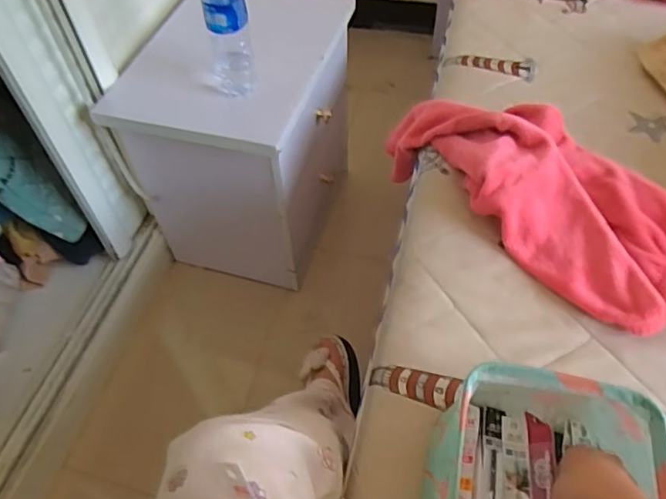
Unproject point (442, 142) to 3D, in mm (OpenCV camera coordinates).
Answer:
(159, -161, 824)

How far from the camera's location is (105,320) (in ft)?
3.403

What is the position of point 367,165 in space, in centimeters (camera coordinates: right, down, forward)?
(8.6, -22.4, 145.4)

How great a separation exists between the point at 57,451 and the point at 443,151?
2.739 ft

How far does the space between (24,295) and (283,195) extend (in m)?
0.571

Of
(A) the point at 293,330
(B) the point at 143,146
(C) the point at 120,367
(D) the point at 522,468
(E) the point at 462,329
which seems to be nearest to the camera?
(D) the point at 522,468

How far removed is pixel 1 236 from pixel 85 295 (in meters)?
0.191

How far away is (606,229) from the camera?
68.7 cm

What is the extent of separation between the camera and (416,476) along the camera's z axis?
56.2 centimetres

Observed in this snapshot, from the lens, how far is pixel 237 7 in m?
0.777

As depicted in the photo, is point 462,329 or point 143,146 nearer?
point 462,329

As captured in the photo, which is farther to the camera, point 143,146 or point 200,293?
point 200,293

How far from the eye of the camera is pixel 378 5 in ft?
5.650

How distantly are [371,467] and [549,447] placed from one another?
17.5cm

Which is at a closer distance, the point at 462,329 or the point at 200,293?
the point at 462,329

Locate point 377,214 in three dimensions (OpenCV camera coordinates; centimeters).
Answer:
(11.3, -9.5, 147.0)

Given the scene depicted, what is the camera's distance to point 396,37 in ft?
5.800

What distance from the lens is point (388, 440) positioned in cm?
58.2

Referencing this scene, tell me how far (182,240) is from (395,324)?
0.674 meters

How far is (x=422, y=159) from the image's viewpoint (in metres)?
0.845

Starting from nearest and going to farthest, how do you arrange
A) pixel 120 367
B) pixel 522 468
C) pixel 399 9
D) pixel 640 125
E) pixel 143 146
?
pixel 522 468 → pixel 640 125 → pixel 143 146 → pixel 120 367 → pixel 399 9

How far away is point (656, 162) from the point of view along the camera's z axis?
813 mm

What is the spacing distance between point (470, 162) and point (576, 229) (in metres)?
0.159
